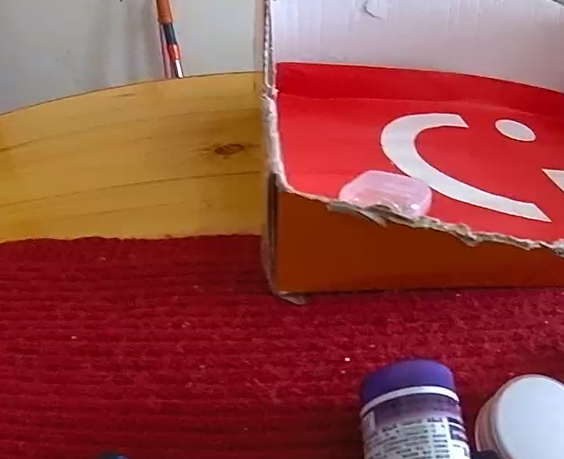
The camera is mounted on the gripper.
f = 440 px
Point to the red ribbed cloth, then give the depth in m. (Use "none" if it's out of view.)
151,376, 0.131 m

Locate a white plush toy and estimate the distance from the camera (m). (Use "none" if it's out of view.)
none

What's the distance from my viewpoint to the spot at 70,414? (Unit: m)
The camera is separated from the spot at 70,414 by 0.120 m.

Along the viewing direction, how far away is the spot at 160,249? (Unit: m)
Measured from the camera, the spot at 160,249 is 0.182 m away.

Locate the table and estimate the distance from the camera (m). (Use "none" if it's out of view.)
95,152, 0.275 m

